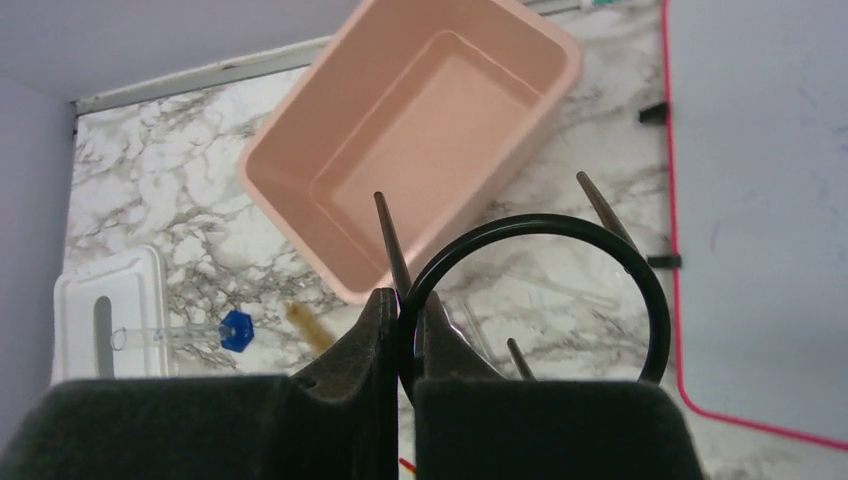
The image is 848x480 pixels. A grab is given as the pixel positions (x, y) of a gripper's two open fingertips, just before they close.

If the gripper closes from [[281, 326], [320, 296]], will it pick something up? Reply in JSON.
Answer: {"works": true}

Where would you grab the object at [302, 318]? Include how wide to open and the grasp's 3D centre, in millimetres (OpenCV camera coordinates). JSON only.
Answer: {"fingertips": [[293, 336], [320, 311]], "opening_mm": 50, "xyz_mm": [-150, 102, 543]}

